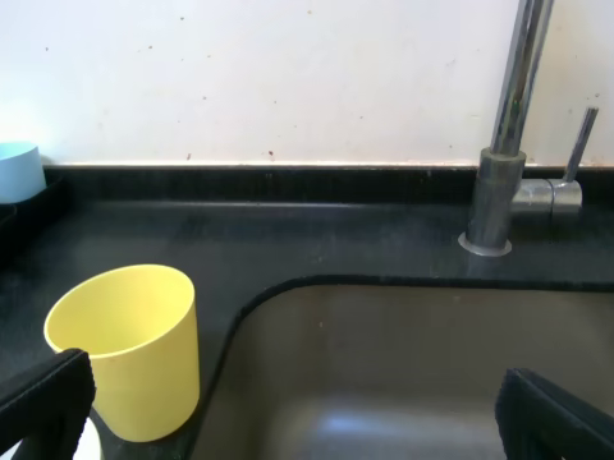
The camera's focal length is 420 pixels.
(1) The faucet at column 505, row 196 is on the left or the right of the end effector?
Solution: Should be right.
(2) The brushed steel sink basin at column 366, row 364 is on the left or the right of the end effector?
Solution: Should be right.
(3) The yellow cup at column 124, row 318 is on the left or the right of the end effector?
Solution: Should be left.
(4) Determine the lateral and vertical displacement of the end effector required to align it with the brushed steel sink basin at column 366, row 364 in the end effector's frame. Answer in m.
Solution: It's 0.064 m right and 0.225 m down in the gripper's frame.
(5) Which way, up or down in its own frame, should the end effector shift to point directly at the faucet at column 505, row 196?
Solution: In the tool frame, pointing straight at the faucet at column 505, row 196 requires the gripper to move down.
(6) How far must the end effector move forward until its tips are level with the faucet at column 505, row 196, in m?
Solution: Close to 0.271 m.
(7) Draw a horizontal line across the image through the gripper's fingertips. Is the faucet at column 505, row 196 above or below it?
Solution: In the image, the faucet at column 505, row 196 is above the gripper's fingertips.
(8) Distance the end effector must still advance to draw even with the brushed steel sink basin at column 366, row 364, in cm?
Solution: Around 22.6 cm to go.
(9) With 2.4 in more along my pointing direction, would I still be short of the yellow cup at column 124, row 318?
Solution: yes
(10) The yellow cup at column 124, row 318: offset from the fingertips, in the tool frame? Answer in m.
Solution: Using the gripper's own axes, the move from the fingertips to the yellow cup at column 124, row 318 is 0.108 m left, 0.093 m down and 0.132 m forward.
